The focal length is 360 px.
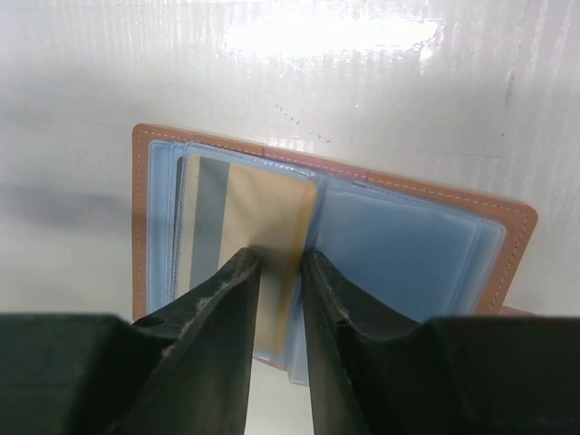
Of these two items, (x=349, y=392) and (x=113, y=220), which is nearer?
(x=349, y=392)

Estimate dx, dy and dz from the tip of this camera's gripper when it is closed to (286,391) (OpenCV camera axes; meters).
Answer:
(0.001, 0.067, 0.028)

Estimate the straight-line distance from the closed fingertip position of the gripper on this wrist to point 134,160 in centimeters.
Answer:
7.9

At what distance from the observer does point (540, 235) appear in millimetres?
127

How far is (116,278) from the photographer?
180mm

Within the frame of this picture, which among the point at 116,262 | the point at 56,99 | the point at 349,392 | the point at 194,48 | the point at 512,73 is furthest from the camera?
the point at 116,262

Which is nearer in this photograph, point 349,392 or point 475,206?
point 349,392

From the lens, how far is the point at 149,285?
17.1 cm

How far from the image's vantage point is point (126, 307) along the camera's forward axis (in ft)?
0.606

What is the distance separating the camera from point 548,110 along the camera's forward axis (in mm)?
115

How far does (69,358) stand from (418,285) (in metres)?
0.127

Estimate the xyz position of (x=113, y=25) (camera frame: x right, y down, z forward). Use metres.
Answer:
(-0.070, -0.077, 0.139)

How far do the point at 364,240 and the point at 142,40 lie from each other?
117 mm

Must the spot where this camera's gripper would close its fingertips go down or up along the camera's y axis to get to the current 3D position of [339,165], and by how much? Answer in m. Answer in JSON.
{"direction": "up", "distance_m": 0.039}

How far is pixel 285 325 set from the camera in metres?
0.158

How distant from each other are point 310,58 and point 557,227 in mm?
106

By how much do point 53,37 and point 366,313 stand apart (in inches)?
6.51

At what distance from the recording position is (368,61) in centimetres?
12.2

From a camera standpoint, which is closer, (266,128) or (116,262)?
(266,128)

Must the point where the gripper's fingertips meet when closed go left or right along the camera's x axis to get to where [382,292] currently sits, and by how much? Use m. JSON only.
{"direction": "right", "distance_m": 0.039}

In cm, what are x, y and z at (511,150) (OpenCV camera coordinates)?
(7.6, -2.4, 12.1)

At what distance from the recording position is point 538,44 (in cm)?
11.0

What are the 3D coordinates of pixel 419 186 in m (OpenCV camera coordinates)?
(0.047, -0.012, 0.129)

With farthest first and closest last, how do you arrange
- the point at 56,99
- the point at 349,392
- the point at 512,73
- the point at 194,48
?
the point at 56,99 > the point at 194,48 > the point at 512,73 > the point at 349,392

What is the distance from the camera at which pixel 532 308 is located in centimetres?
13.5

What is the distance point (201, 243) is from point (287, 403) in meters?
0.094

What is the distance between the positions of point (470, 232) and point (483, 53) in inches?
2.37
